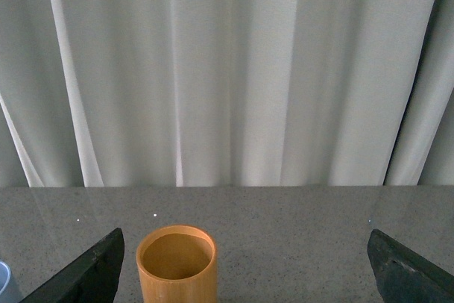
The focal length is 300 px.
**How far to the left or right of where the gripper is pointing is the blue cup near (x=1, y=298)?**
219 mm to the left

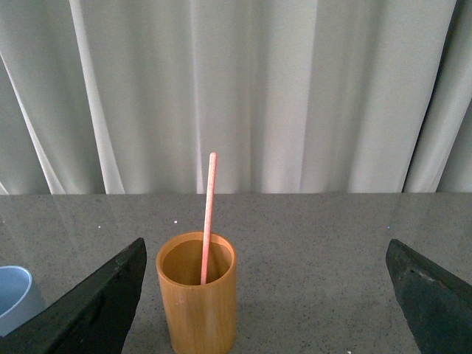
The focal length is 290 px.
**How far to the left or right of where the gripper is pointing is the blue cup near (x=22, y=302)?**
219 mm to the left

